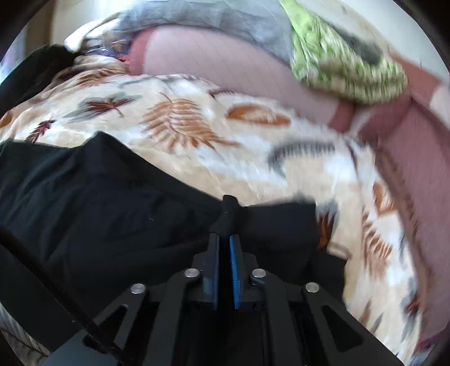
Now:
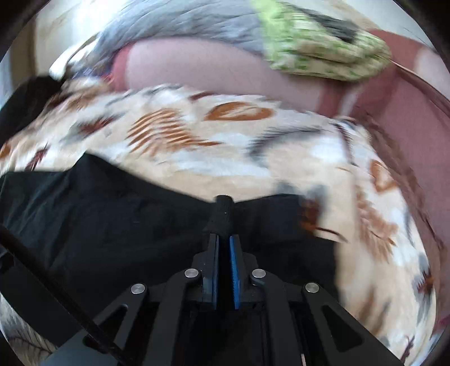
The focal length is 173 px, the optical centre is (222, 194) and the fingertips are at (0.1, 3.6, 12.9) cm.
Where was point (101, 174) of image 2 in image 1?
[116, 158]
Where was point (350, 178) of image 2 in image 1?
[358, 198]
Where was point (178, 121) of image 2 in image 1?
[196, 114]
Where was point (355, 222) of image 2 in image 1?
[359, 241]
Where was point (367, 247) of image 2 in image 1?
[366, 265]
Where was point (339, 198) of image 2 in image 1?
[348, 215]
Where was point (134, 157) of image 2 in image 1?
[149, 145]
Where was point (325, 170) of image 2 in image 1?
[337, 186]
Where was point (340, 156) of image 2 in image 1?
[351, 175]
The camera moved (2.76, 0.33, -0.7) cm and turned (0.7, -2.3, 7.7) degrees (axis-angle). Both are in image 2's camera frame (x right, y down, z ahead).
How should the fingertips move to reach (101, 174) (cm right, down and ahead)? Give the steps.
Same point in image 1: (116, 158)
Lens distortion: too large to triangulate
Estimated depth ≈ 16.8 cm
Right of the camera ≈ -14.2 cm
Down from the camera ≈ -2.4 cm
From the fingertips = (right, down, depth) - fingertips = (-14.2, -2.4, 16.8) - (0.1, 3.6, 12.9) = (-14.3, -6.0, 3.9) cm
Between the fingers? no
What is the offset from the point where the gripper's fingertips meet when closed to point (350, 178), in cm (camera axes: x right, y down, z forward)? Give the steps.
Same point in image 1: (358, 198)
Lens distortion: too large to triangulate
Estimated depth ≈ 20.0 cm
Right of the camera ≈ 18.6 cm
Down from the camera ≈ -2.2 cm
From the fingertips = (right, down, depth) - fingertips = (18.6, -2.2, 20.0) - (0.1, 3.6, 12.9) = (18.5, -5.8, 7.1) cm
Between the fingers? no
